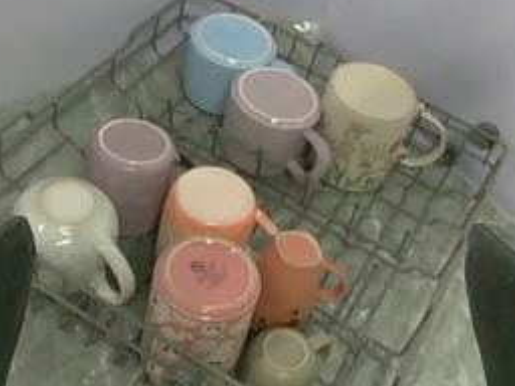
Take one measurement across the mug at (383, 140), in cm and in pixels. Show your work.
True size ~ 13.0 cm
Edge pixels: (383, 67), (383, 181)
Apparent size = 181 - 67 = 114 px
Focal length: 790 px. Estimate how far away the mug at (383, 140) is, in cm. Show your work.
Distance from the camera = focal length * true size / apparent size = 790 * 13.0 / 114 = 90.1 cm
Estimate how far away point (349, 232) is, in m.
0.861
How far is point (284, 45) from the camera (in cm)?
109.7
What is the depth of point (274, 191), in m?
0.885
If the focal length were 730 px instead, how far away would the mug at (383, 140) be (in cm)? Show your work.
Distance from the camera = focal length * true size / apparent size = 730 * 13.0 / 114 = 83.2 cm
